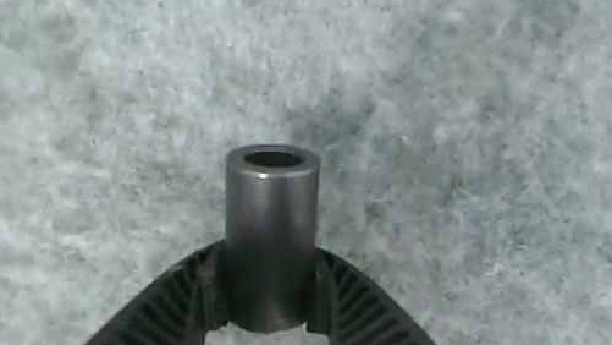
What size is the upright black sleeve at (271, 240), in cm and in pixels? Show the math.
Actual size ≈ 4.0 cm
Edge pixels: (270, 332), (273, 145)
Size in pixels = sqrt((273 - 270)^2 + (332 - 145)^2) = 187 px
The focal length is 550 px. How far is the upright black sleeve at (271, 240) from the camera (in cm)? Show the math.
Depth = focal length * actual size / size in pixels = 550 * 4.0 / 187 = 11.8 cm
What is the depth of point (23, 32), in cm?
12.4
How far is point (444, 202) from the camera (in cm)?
14.2
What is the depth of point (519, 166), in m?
0.143
